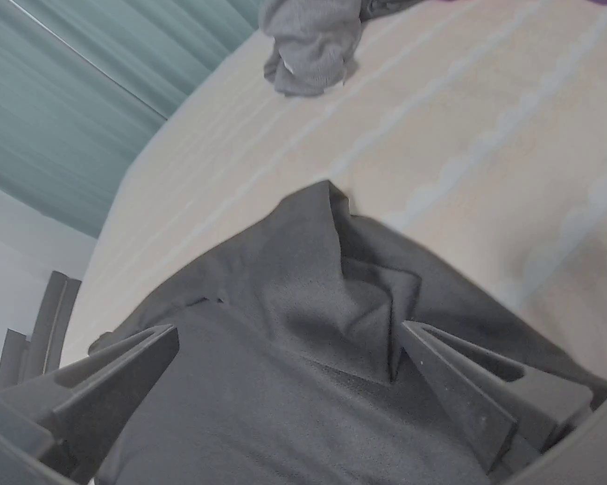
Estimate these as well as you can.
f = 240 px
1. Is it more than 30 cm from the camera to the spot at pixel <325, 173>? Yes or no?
No.
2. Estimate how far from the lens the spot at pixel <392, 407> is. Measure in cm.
10.9 cm.
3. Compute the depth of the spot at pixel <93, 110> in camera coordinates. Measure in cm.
106.2 cm.
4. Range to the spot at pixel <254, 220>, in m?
0.233 m.
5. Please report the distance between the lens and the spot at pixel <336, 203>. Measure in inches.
6.6 in.
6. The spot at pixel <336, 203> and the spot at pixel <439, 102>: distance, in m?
0.120 m.
